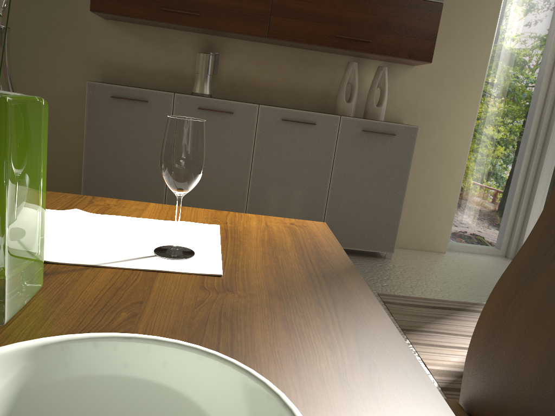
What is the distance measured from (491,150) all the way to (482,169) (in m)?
0.17

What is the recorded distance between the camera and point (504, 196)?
4109 mm

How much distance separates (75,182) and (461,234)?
10.5 ft

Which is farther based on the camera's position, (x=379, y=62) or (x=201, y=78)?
(x=379, y=62)

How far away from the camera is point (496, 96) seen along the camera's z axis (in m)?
3.90

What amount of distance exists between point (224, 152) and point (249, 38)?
83 cm

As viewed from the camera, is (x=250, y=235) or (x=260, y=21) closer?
(x=250, y=235)

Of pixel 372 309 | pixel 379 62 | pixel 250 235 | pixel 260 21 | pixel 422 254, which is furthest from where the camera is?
pixel 422 254

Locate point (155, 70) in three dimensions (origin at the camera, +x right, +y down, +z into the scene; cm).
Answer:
(-90, -101, 354)

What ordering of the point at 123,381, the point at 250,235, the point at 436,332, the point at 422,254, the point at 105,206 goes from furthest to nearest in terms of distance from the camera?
1. the point at 422,254
2. the point at 436,332
3. the point at 105,206
4. the point at 250,235
5. the point at 123,381

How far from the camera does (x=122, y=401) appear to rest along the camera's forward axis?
1.08 feet

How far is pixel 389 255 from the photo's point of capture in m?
3.68

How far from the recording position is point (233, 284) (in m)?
0.74

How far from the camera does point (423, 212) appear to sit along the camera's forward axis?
13.0 ft

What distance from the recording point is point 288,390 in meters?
0.49

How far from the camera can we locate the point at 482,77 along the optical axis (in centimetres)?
374

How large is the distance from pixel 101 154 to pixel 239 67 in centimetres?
118

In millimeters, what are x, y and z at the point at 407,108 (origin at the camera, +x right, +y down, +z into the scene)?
(1013, -780, 3749)

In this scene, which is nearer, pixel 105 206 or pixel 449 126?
pixel 105 206

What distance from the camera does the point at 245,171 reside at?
3.42 metres

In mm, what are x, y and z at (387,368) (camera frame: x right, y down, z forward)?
(128, 187, 558)

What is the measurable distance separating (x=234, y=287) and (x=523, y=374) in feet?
1.86

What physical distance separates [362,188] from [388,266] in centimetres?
60
